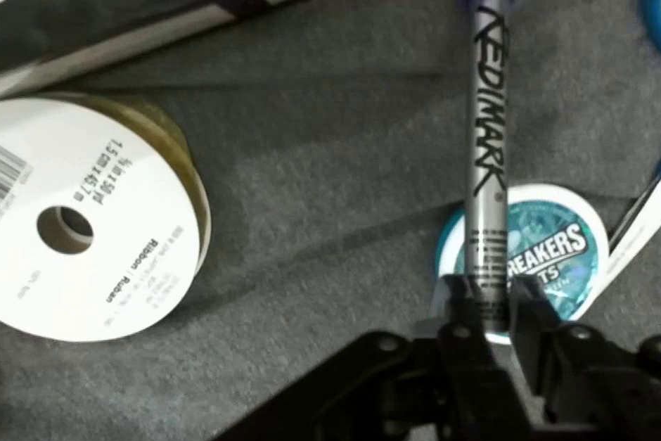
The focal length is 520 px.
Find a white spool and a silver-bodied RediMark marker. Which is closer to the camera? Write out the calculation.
White spool: pixel (68, 294), depth ≈ 21.2 cm
Silver-bodied RediMark marker: pixel (487, 181), depth ≈ 17.1 cm
Depths: 17.1 < 21.2
Closer: silver-bodied RediMark marker
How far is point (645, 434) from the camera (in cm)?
8.5
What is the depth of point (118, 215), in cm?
20.2
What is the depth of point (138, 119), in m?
0.20
